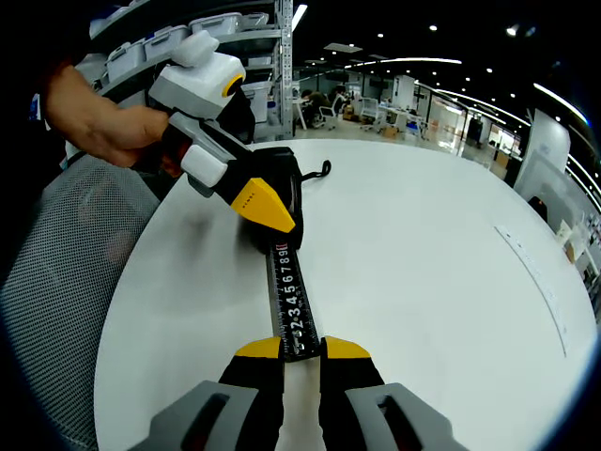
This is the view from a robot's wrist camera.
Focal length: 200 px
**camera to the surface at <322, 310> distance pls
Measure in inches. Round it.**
About 6 inches

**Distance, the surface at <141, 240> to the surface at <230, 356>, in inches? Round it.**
About 8 inches

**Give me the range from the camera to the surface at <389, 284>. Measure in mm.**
About 162 millimetres

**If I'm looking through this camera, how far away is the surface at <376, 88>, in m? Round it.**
About 3.98 metres

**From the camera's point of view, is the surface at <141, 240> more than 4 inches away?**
Yes

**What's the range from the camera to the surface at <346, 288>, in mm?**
About 160 millimetres

